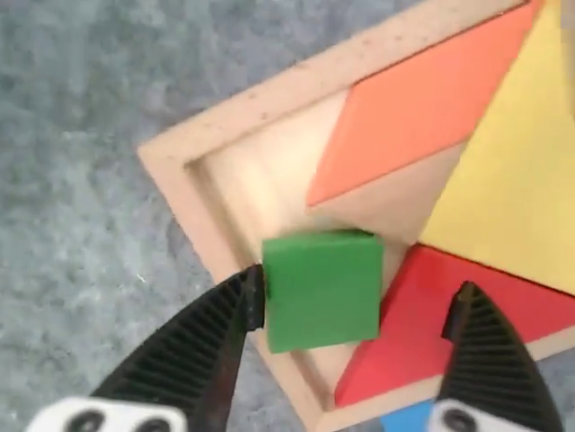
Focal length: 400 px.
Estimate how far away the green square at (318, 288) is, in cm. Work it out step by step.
True span ≈ 3.8 cm
Endpoints: (318, 231), (318, 347)
Span in the image = 347 - 231 = 116 px
Distance from the camera = focal length × true span / span in the image = 400 × 3.8 / 116 = 13.1 cm
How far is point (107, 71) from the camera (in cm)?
11.8
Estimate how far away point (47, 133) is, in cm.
12.3
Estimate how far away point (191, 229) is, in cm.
12.7
